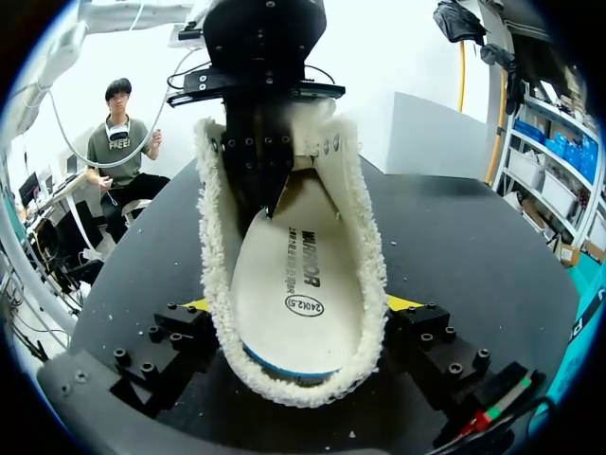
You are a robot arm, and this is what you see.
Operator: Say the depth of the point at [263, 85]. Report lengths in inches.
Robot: About 4.5 in.
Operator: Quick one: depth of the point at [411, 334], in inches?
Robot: It's about 2.4 in away.
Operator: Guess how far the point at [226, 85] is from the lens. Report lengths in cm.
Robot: That's 10.6 cm.
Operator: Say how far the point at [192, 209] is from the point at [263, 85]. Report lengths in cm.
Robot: Roughly 17.2 cm.
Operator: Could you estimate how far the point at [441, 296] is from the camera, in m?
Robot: Maybe 0.119 m.
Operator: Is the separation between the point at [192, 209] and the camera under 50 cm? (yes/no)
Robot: Yes
